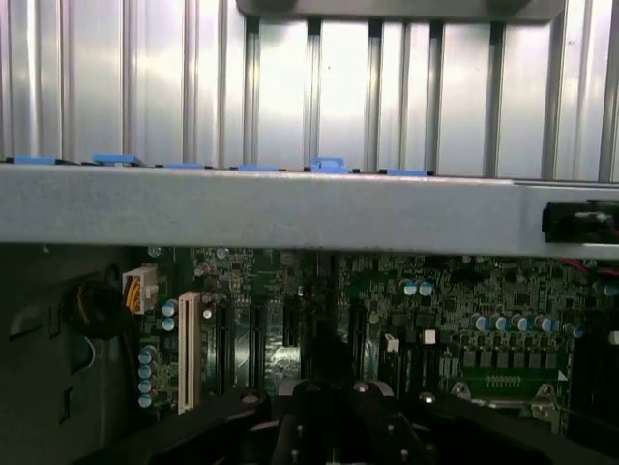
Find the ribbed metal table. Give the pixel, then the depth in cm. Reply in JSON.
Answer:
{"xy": [339, 87], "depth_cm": 24.5}

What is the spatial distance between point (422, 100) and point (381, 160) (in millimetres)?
47

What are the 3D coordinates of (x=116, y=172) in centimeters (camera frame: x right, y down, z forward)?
(-4.0, -1.3, 7.9)

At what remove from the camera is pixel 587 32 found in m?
0.247

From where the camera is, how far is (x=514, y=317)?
236 mm

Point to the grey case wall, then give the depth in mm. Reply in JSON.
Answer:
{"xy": [290, 208], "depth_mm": 81}

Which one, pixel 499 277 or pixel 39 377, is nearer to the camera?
pixel 39 377

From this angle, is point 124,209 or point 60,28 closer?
point 124,209

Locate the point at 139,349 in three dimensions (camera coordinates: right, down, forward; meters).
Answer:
(-0.104, 0.069, 0.234)

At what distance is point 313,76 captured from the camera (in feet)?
0.804

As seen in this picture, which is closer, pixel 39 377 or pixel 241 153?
pixel 39 377

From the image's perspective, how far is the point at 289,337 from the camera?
0.769 ft

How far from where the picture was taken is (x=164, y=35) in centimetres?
23.9

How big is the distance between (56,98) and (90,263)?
12.0 centimetres

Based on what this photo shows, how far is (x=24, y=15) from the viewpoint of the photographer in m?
0.234

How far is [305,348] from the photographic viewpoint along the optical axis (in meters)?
0.236

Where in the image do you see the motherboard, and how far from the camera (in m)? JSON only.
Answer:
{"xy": [465, 321], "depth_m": 0.236}

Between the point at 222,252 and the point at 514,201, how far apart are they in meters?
0.179

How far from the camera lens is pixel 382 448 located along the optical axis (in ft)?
0.251

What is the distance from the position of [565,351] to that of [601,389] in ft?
0.112
